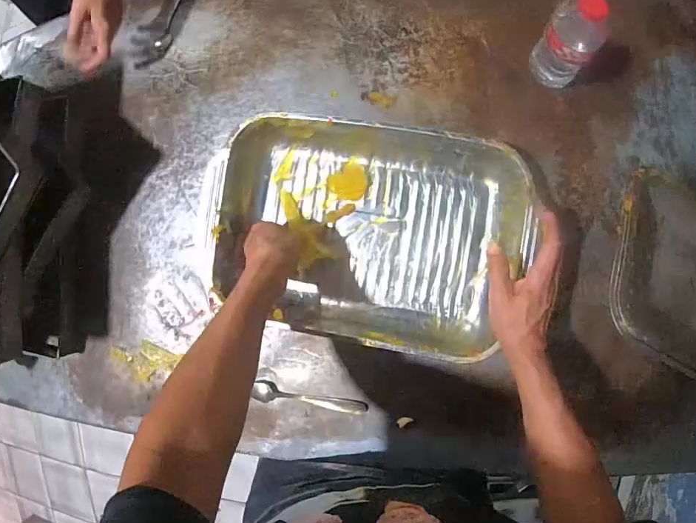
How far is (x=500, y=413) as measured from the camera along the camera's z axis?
0.608 m

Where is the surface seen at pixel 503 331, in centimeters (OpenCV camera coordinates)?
(17.2, 7.2, 47.5)

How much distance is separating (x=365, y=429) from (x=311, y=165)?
0.386m

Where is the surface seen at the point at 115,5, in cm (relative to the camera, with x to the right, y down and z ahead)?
(-31.8, -38.1, 51.6)

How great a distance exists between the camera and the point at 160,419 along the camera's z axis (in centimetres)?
31.9

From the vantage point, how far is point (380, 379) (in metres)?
0.628

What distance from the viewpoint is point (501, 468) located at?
23.67 inches

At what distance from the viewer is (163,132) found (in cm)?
65.5

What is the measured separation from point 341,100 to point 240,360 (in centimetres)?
40.0

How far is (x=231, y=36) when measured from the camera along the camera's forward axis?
2.074 feet

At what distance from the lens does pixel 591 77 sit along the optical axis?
22.73 inches

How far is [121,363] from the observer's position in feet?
2.207

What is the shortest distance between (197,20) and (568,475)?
803 mm

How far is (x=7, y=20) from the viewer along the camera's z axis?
1610mm

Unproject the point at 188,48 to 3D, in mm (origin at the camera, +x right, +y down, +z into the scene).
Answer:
(-245, -349, 641)
